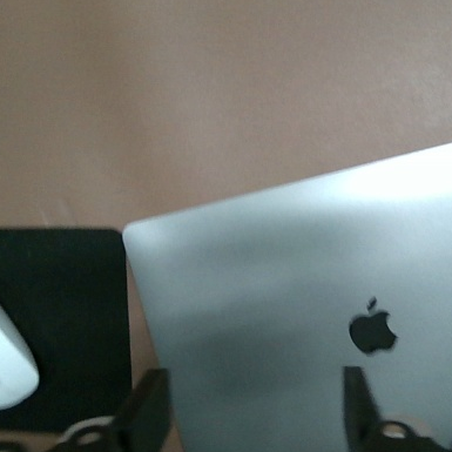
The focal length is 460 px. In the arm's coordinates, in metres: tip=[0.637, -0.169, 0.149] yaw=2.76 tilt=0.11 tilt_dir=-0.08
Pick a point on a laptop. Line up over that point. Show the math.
Laptop: at (439, 269)
Where the gripper would land: (294, 280)
Offset right in the picture ≈ 0.097 m
Offset up in the picture ≈ 0.008 m
Picture right, in the arm's axes = (cos(yaw), sin(yaw)) = (cos(2.76), sin(2.76)) = (-0.928, 0.372)
Picture up, in the arm's axes = (-sin(yaw), cos(yaw)) = (-0.372, -0.928)
Move = offset right × picture right + offset up × picture up = 0.097 × (-0.928, 0.372) + 0.008 × (-0.372, -0.928) = (-0.093, 0.029) m
Target = tip + move = (0.637, -0.169) + (-0.093, 0.029) = (0.544, -0.140) m
Length of the move = √((-0.093)² + 0.029²) = 0.097 m
Lined up before the move (within 0.02 m)? 0.097 ≥ 0.02, so no
